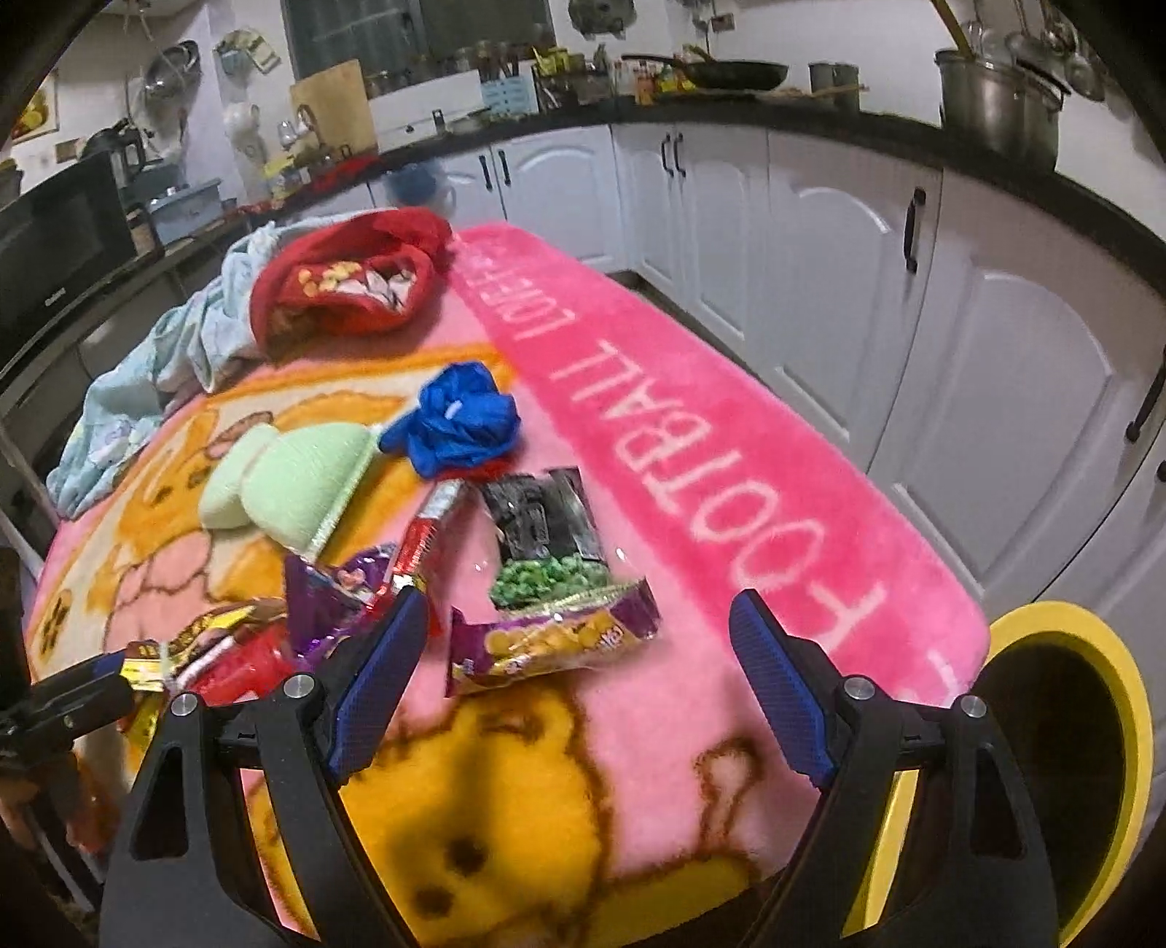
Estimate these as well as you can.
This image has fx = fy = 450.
Would the red garment at column 350, row 285 appear on the right or left if this photo were shown mirrored? Answer: right
Reading the photo right to left like a line of Arabic text, do you come to the red garment at column 350, row 285 after or before the photo's centre? Answer: after
